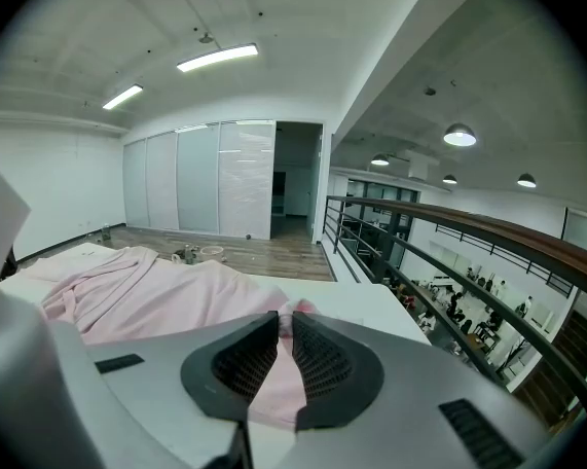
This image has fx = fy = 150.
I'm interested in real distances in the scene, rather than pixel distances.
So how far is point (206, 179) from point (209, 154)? 0.50 metres.
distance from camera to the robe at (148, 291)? 0.23 metres.
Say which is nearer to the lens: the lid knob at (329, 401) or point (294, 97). Lid knob not found.
